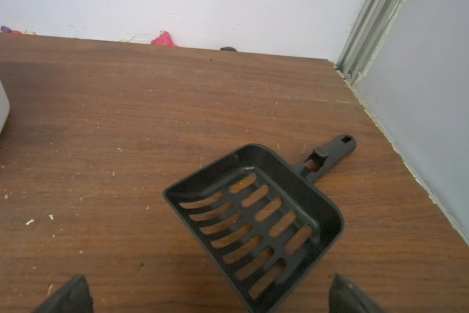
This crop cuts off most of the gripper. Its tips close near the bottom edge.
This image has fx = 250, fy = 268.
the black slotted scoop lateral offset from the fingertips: Right: 0.038 m.
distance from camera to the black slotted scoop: 0.213 m.
